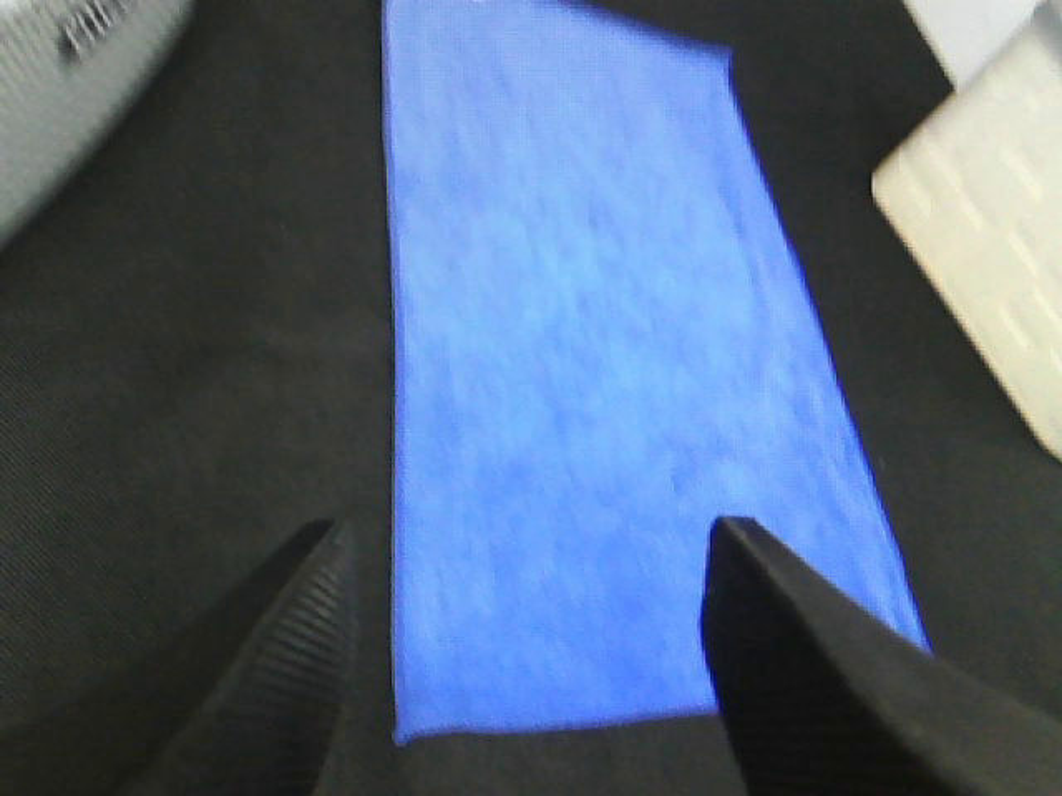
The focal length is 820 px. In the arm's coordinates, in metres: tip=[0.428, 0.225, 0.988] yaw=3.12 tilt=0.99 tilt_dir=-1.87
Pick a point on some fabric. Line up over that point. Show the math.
Fabric: pixel (618, 382)
Where the gripper would land: (255, 773)
Error right in the image: about 0.175 m
Error up in the image: about 0.220 m
Image right, in the arm's axes = (cos(yaw), sin(yaw)) = (cos(3.12), sin(3.12)) = (-1.000, 0.022)
Image up, in the arm's axes = (-sin(yaw), cos(yaw)) = (-0.022, -1.000)
Move = error right * image right + error up * image up = 0.175 * (-1.000, 0.022) + 0.220 * (-0.022, -1.000) = (-0.180, -0.216) m
Goal = tip + move = (0.428, 0.225) + (-0.180, -0.216) = (0.248, 0.009) m
Length of the move = sqrt((-0.180)^2 + (-0.216)^2) = 0.281 m
Already lined up (within 0.02 m)? 0.281 >= 0.02, so no
